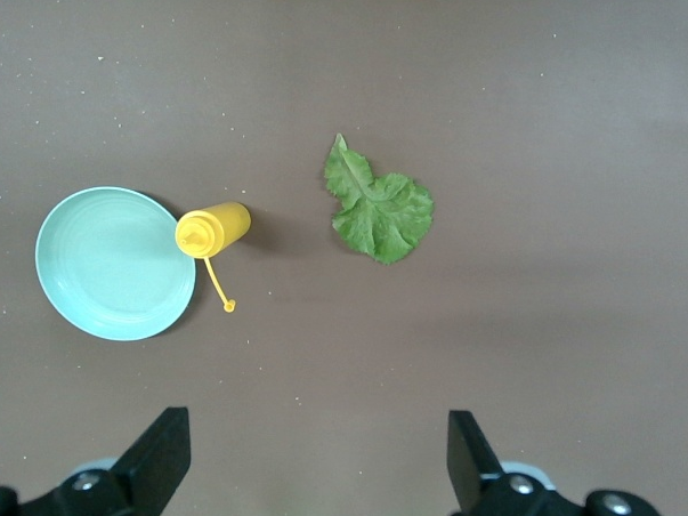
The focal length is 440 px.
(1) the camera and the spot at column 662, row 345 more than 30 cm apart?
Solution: Yes
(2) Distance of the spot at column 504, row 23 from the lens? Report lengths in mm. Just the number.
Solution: 521
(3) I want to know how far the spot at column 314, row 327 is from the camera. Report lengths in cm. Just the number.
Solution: 60
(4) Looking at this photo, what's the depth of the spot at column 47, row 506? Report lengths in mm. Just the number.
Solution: 103
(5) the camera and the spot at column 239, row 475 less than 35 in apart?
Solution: Yes
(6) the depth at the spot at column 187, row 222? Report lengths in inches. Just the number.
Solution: 17
